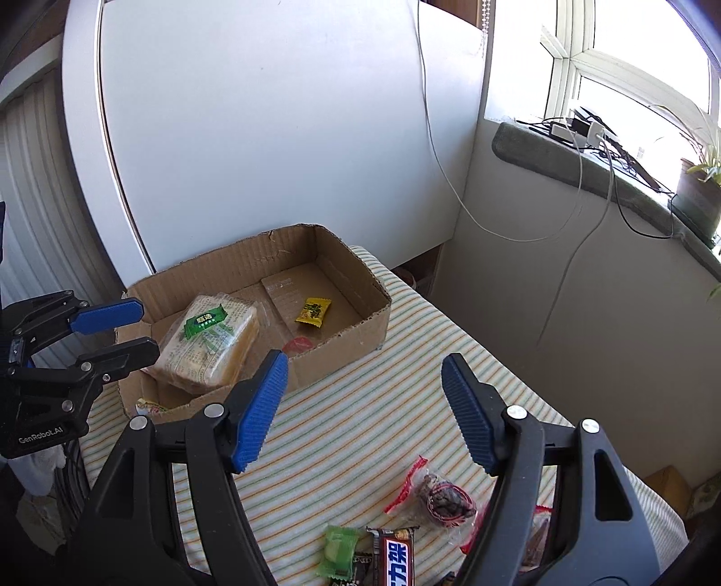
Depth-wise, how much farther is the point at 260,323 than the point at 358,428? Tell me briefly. Roughly 0.074m farther from the camera.
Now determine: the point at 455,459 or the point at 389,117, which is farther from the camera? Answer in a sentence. The point at 389,117 is farther.
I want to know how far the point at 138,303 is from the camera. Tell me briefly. 0.142m or so.
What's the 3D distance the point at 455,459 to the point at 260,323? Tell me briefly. Just about 0.237m.
